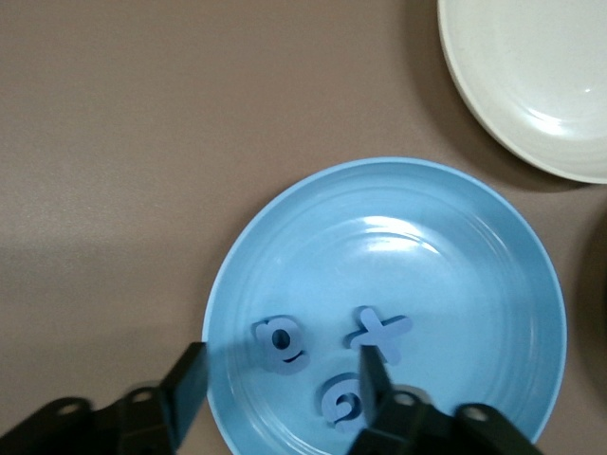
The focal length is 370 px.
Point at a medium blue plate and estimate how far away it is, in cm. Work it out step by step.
Pixel: (313, 227)
Edges: (204, 315), (561, 294)
Apparent size = √((561 - 204)² + (315 - 294)²) = 358 px
Real size ≈ 19.3 cm
Depth = focal length × real size / apparent size = 370 × 19.3 / 358 = 19.9 cm
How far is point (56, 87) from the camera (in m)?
0.199
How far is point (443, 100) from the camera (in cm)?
22.2
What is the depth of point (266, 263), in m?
0.201
